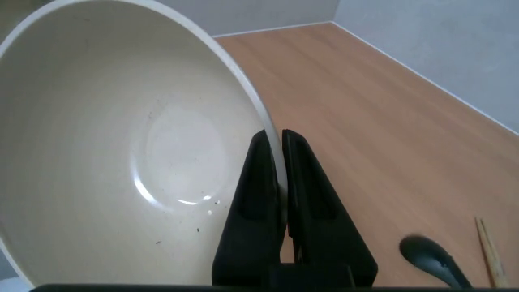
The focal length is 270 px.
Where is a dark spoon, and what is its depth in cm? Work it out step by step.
Location: (434, 258)
Edge pixels: (429, 274), (444, 251)
Size in pixels = sqrt((444 - 429)^2 + (274 - 251)^2) = 27 px
Physical size: about 3.1 cm
Distance = focal length * physical size / size in pixels = 270 * 3.1 / 27 = 31.0 cm
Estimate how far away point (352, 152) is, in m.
0.429
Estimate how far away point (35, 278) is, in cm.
12.9
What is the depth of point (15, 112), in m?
0.131
